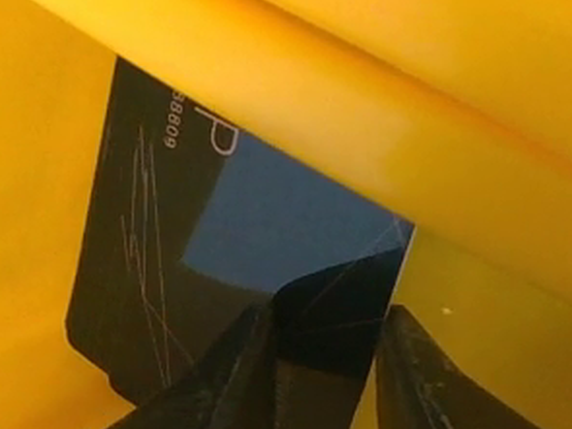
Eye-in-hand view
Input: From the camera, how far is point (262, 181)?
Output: 15.2 centimetres
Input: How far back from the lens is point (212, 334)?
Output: 16.5 centimetres
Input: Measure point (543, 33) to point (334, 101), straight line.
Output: 2.1 centimetres
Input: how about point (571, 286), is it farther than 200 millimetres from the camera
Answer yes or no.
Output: no
